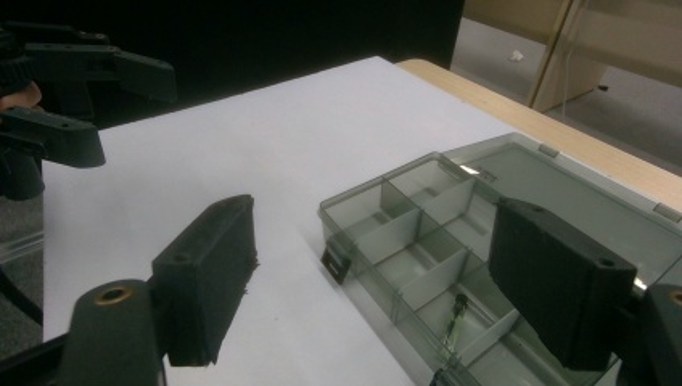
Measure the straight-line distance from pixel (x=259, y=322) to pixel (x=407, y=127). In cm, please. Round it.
roughly 29 centimeters

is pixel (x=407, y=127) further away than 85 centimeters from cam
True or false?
false

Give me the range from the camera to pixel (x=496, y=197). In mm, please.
roughly 289 millimeters

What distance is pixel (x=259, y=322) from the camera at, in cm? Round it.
roughly 25 centimeters

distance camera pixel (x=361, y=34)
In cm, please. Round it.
roughly 101 centimeters

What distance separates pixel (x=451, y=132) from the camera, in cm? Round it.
roughly 43 centimeters

